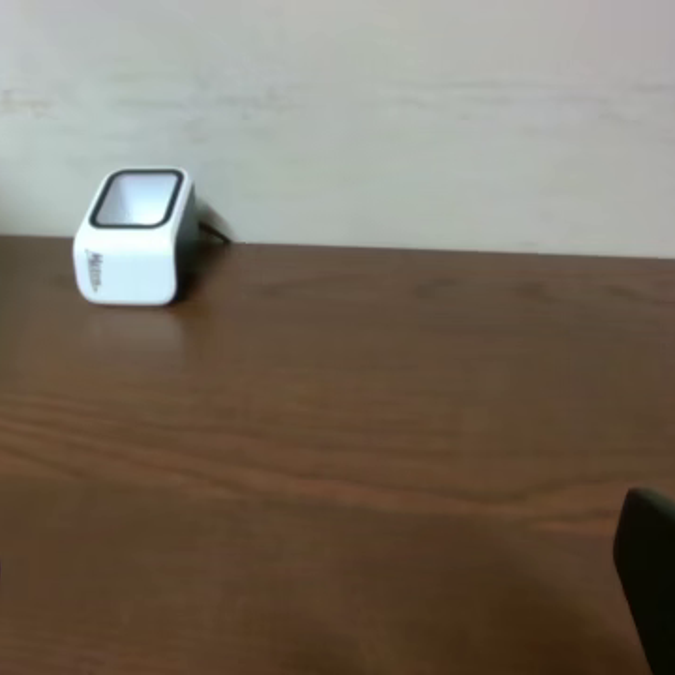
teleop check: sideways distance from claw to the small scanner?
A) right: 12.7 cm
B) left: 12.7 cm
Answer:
B
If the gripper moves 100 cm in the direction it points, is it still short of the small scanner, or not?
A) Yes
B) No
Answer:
B
